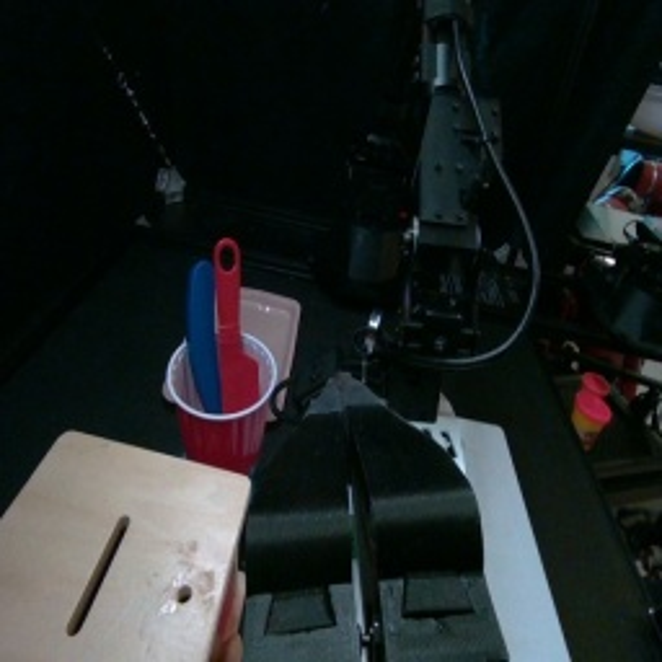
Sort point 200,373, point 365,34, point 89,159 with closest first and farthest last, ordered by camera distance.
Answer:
point 200,373, point 89,159, point 365,34

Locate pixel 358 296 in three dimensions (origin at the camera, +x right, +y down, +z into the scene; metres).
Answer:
(0.045, -0.050, 0.717)

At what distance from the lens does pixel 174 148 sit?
0.946m

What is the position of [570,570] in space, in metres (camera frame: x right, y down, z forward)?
(0.260, 0.194, 0.439)

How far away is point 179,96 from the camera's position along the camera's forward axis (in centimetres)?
89.4

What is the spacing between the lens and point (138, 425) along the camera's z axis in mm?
493

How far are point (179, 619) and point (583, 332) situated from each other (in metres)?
0.775

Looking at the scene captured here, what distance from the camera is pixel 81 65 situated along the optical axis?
62.0 cm

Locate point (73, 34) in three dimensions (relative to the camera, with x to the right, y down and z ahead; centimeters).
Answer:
(-38.5, -33.5, 59.8)

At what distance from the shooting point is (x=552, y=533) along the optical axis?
0.467 meters

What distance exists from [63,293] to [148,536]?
475 millimetres

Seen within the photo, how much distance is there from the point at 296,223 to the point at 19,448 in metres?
0.628

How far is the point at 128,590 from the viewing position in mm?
245

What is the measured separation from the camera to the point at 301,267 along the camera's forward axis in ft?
2.566

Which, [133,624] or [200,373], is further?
[200,373]

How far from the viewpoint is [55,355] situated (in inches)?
21.52

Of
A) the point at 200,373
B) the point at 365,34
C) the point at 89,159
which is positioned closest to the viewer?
the point at 200,373

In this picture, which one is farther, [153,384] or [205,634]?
[153,384]

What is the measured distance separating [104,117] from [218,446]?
56.5 cm

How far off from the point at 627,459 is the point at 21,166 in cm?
110.3

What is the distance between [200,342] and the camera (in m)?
0.405

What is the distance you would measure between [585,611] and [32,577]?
48.1 cm
